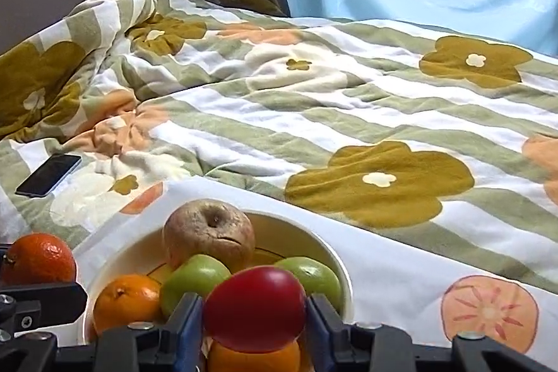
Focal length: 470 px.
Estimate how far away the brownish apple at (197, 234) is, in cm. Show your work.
Real span ≈ 6.8 cm
Opposite edges: (163, 233), (253, 236)
Span in pixels = √((253 − 163)² + (236 − 233)²) = 90 px
Distance = focal length × real span / span in pixels = 470 × 6.8 / 90 = 35.5 cm
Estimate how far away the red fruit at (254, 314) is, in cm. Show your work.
Real span ≈ 2.6 cm
Opposite edges: (254, 267), (254, 352)
Span in pixels = 352 − 267 = 85 px
Distance = focal length × real span / span in pixels = 470 × 2.6 / 85 = 14.4 cm
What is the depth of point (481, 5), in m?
1.33
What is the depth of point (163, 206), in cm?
48.0
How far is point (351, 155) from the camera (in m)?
0.84
